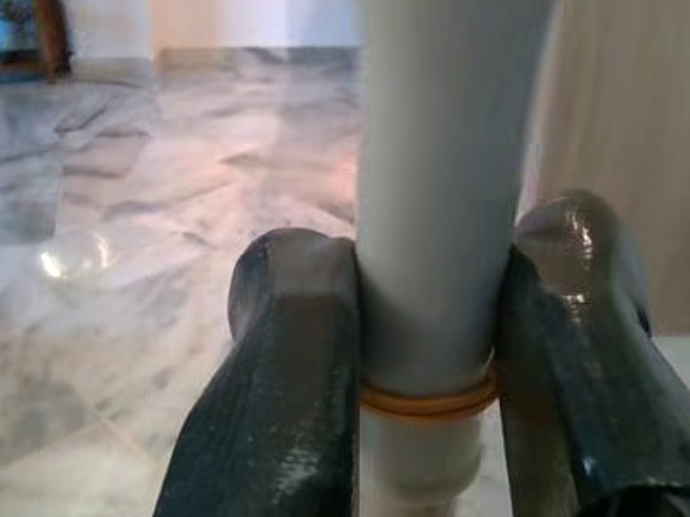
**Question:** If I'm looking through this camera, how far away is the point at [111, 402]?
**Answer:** 1.188 metres

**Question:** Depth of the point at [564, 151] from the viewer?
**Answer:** 1.110 metres

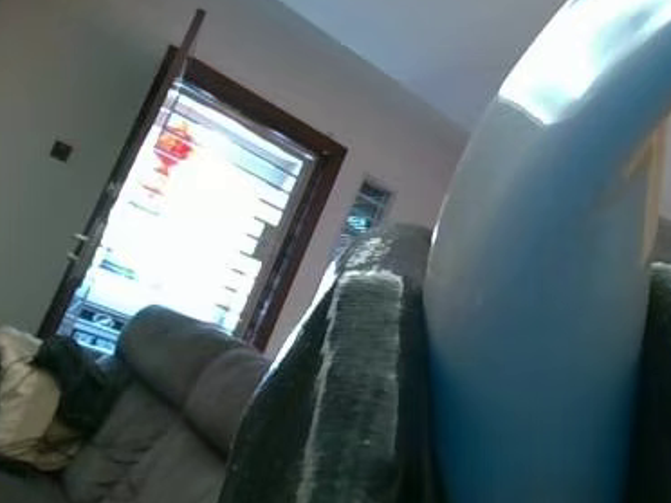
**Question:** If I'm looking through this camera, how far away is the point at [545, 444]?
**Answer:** 0.065 metres

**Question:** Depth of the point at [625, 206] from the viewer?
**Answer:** 0.058 metres

